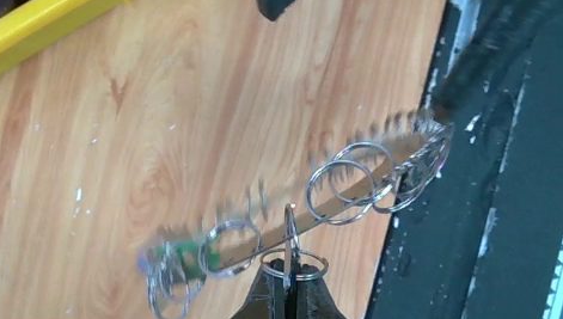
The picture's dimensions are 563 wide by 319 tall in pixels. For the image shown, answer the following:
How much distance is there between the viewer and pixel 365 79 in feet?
1.183

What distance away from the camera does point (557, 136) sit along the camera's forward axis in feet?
1.154

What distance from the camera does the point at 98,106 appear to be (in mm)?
360

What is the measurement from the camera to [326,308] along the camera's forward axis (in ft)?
0.349

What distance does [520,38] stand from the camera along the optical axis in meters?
0.097

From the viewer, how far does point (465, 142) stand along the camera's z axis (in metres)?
0.354

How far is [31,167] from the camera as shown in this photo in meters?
0.356

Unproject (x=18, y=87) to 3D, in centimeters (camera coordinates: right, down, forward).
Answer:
(-17.8, -4.8, 36.1)

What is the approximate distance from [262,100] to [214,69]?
39 millimetres

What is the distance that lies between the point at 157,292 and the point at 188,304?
0.89 inches

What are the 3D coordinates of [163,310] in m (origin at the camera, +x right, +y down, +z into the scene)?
(-0.081, 0.103, 0.347)

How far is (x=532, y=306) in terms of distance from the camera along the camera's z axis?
13.45 inches

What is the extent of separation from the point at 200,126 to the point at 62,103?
95 millimetres

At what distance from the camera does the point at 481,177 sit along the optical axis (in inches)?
13.84

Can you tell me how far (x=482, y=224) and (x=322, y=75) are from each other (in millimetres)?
150

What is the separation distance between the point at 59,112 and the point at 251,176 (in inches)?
5.42

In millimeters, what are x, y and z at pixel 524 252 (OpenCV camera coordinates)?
(167, 64, 345)

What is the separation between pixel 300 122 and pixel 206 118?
64 millimetres
